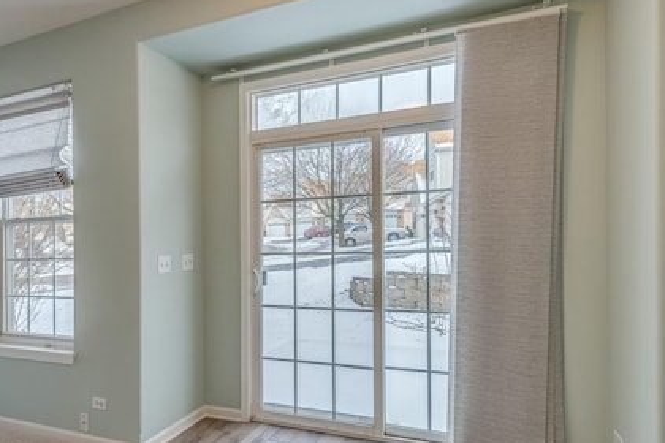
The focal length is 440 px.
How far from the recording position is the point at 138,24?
8.52ft

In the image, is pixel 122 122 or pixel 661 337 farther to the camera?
pixel 122 122

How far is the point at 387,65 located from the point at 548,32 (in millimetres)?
858

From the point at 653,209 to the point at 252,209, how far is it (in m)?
2.18

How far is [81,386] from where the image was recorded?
266cm

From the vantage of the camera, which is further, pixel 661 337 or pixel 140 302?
pixel 140 302

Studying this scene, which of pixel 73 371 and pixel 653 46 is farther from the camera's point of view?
pixel 73 371

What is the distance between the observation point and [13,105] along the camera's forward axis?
292cm

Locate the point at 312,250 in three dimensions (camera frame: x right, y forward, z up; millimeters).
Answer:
(-142, 2919, -198)

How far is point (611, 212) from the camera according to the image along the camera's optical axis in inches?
88.0

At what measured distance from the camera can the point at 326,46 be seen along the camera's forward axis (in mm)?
2821

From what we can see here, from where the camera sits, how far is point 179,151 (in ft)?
9.52

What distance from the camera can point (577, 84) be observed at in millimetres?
2367

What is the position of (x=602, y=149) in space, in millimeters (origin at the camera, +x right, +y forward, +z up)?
(1357, 2325, 363)

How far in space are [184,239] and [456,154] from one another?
72.0 inches

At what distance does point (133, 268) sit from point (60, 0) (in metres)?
1.63

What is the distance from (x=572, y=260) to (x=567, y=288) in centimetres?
15

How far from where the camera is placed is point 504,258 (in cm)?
237

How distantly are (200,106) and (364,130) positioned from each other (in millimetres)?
1252

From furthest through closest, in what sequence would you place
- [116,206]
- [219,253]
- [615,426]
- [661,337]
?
[219,253] → [116,206] → [615,426] → [661,337]

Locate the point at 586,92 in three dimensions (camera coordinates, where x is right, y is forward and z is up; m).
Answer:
(1.29, 2.35, 0.66)

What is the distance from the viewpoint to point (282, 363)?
9.78 ft

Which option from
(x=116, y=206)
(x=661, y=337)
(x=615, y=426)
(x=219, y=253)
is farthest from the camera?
(x=219, y=253)
